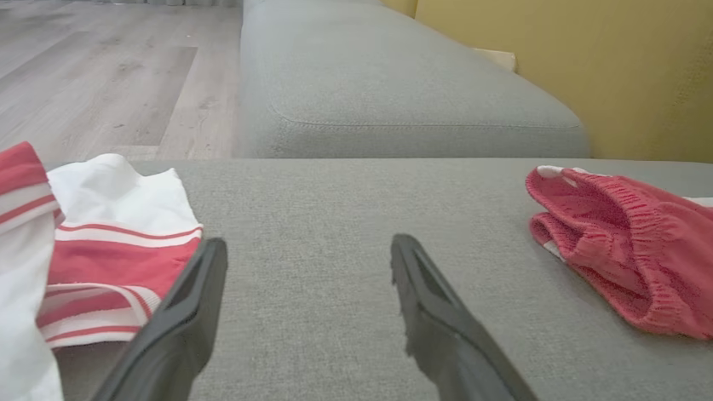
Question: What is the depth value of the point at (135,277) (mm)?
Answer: Close to 223 millimeters.

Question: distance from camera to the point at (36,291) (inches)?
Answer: 6.5 inches or so.

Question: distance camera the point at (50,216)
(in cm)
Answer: 19.6 centimeters.

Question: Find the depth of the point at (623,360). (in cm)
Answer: Approximately 23.3 centimeters.

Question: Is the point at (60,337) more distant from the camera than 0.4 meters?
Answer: Nope

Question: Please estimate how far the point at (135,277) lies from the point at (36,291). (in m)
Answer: Somewhere around 0.060 meters.

